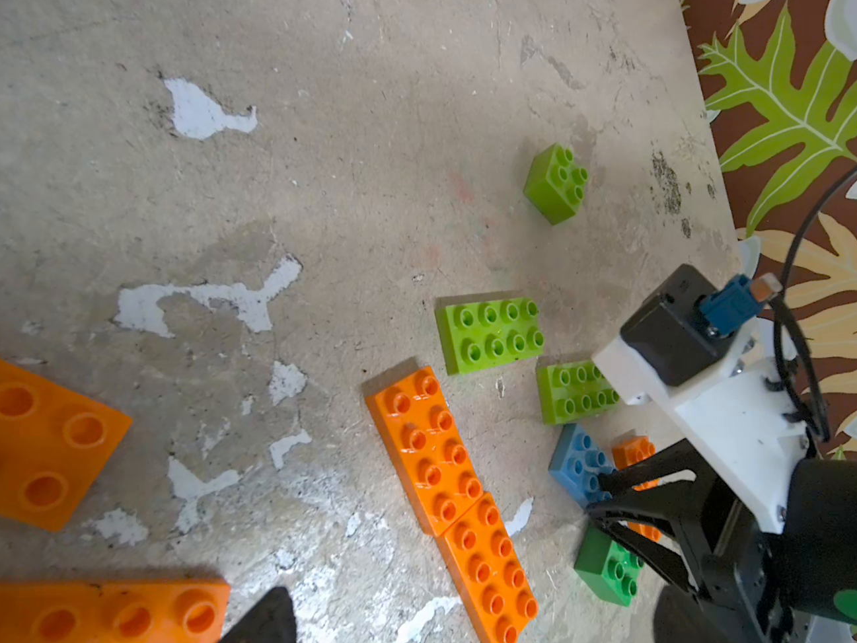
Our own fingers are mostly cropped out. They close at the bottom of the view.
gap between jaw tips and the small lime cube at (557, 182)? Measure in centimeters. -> About 23.4 centimeters
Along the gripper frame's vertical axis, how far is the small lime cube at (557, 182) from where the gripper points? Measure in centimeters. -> Up by 5.8 centimeters
